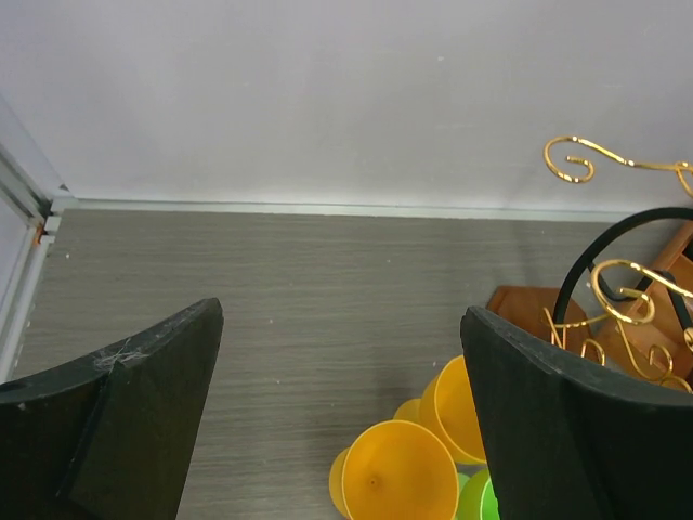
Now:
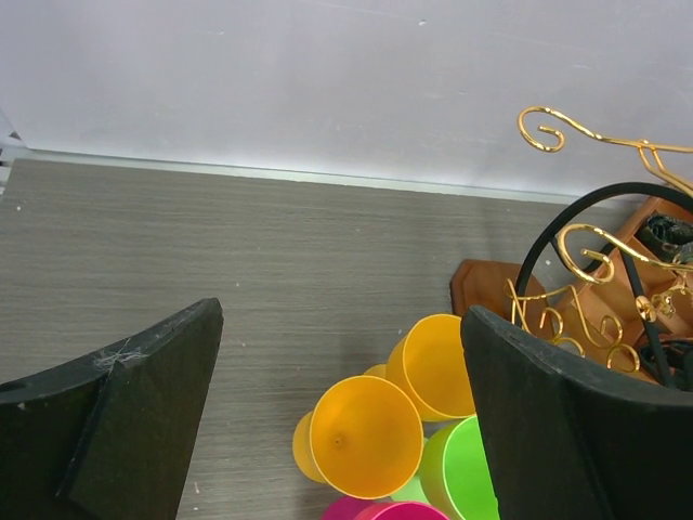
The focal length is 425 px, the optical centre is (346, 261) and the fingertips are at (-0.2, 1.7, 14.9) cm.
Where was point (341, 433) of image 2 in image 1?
[376, 474]
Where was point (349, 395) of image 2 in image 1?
[382, 439]
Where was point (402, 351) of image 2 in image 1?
[434, 390]
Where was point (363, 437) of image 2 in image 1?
[398, 478]
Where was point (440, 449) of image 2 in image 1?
[478, 492]
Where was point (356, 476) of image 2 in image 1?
out of view
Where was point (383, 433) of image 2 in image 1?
[418, 475]
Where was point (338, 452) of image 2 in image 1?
[374, 492]
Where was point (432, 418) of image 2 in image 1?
[466, 461]
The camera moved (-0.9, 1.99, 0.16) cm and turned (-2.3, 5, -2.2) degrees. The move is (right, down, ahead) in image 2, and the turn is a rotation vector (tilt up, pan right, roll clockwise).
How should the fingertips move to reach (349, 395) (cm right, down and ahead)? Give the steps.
In image 1: (382, 439)
Lens distortion: small
With the camera's turn undone = (382, 439) rotated by (2.3, -5, 2.2) degrees = (338, 419)
Shift in y = 419 - 395 = 24 px
Pixels from centre = 419 - 261 = 158 px
Depth = (focal length · move down - pixels from centre · move ahead) / shift = (425 · 1.99 - 158 · 0.16) / 24 = (845.75 - 25.28) / 24 = 820.47 / 24 = 34.2 cm
Right of the camera = (x - centre x) · depth / focal length = (349 - 346) · 34.2 / 425 = 0.2 cm
Down from the camera = (y - centre y) · depth / focal length = (395 - 261) · 34.2 / 425 = 10.8 cm
Offset = (right, down, depth) - fingertips = (0.2, 10.8, 34.2) - (-0.2, 1.7, 14.9) = (0.4, 9.1, 19.3) cm
Would the fingertips close on that exact spot? no
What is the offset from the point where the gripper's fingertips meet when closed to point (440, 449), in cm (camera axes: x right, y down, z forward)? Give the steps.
In image 1: (478, 492)
Lens distortion: small, but the shift is too small to rely on once the turn is undone
Depth by eye ≈ 30.8 cm
Right of the camera = (x - centre x) · depth / focal length = (440 - 346) · 30.8 / 425 = 6.8 cm
Down from the camera = (y - centre y) · depth / focal length = (449 - 261) · 30.8 / 425 = 13.6 cm
Offset = (right, down, depth) - fingertips = (6.8, 13.6, 30.8) - (-0.2, 1.7, 14.9) = (7.0, 11.9, 15.9) cm
Would the fingertips close on that exact spot? no
